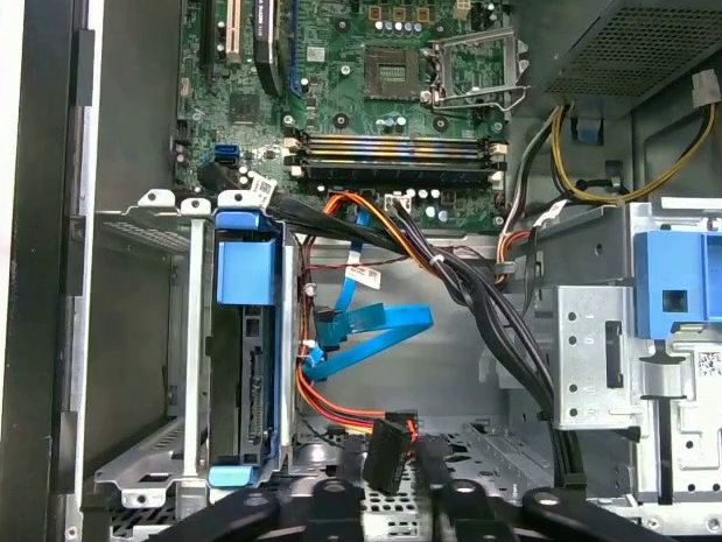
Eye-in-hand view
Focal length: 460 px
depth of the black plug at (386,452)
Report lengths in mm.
168 mm, roughly.
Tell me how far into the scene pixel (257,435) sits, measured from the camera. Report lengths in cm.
I'd estimate 19.6 cm.
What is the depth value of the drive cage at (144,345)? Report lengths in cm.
29.0 cm, roughly.
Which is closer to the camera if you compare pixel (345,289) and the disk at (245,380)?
the disk at (245,380)
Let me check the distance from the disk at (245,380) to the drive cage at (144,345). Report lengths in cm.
They're about 12.8 cm apart.
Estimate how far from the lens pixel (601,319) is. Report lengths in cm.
19.7 cm from the camera.
